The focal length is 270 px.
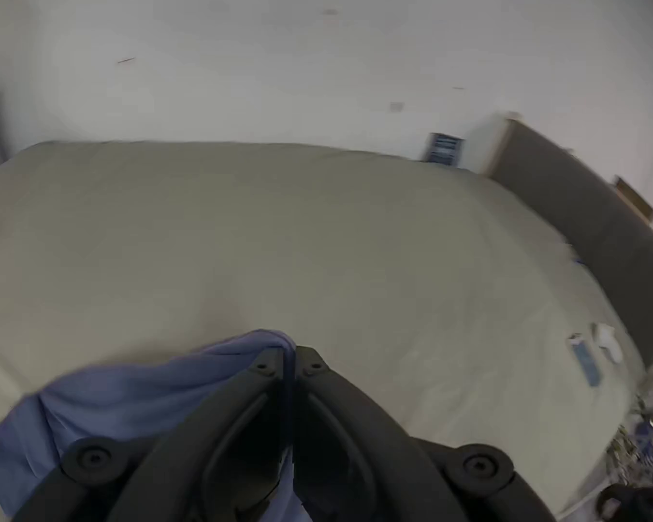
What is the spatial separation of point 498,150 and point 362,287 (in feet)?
3.626

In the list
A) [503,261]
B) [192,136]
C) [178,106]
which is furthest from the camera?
[192,136]

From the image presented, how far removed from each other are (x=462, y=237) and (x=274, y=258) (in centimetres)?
47.9

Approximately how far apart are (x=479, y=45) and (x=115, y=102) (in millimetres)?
1387

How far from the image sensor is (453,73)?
2.782 feet

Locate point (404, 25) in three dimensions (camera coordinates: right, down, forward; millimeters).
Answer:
(299, -793, 687)

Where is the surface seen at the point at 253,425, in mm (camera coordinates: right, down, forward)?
(-21, 50, 72)

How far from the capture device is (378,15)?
2.131 ft

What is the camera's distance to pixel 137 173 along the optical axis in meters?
0.535

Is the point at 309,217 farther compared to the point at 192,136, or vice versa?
the point at 192,136

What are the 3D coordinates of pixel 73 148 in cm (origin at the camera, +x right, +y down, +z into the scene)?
(-79.1, -34.5, 55.5)

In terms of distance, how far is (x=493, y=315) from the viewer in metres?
0.477

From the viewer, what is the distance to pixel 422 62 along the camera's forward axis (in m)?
0.796

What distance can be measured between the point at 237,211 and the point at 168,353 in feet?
1.029

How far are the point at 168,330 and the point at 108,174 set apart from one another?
1.603 feet

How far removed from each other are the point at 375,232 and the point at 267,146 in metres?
0.459

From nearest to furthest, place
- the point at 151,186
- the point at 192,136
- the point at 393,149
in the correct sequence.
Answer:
the point at 151,186 → the point at 192,136 → the point at 393,149

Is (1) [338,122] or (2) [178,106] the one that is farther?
(1) [338,122]

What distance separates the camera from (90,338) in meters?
0.257

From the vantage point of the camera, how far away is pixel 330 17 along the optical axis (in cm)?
63.1

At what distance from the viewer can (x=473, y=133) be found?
1.067 meters

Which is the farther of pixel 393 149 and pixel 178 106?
pixel 393 149

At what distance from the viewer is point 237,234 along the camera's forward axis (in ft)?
1.536
